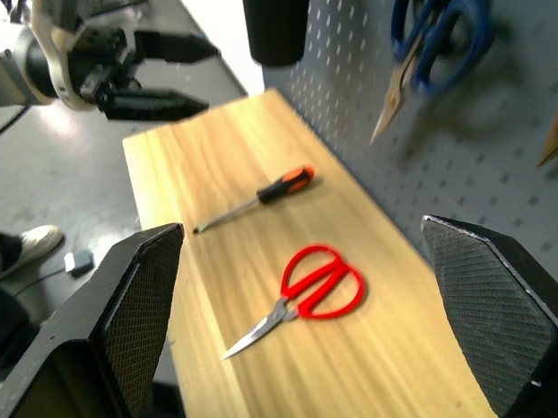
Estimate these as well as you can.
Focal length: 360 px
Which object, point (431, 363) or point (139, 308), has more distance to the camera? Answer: point (431, 363)
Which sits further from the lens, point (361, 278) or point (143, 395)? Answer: point (361, 278)
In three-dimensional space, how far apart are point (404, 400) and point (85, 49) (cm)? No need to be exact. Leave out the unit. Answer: 39
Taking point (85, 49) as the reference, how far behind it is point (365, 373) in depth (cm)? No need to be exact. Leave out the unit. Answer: 5
